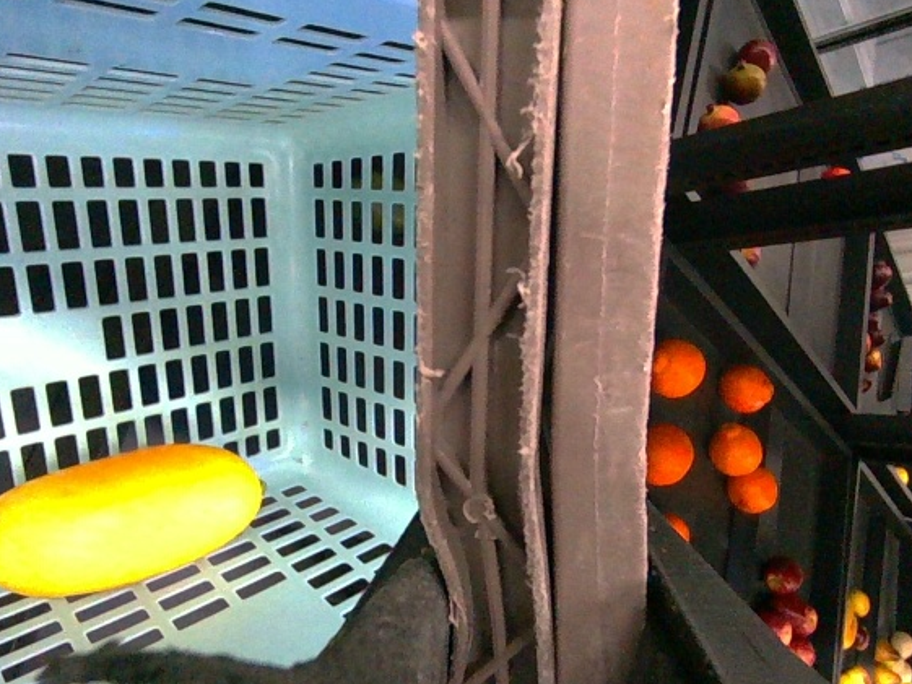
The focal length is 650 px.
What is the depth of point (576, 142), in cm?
7.3
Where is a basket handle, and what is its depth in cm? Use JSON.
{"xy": [334, 85], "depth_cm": 26.2}
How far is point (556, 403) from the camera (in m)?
0.075
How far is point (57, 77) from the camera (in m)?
0.226
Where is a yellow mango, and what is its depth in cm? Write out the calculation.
Location: (111, 515)
Edges: (97, 461), (130, 583)
Apparent size = √((130 − 97)² + (583 − 461)²) = 126 px
Real size ≈ 5.7 cm
Distance from the camera = focal length × real size ÷ apparent size = 650 × 5.7 ÷ 126 = 29.4 cm
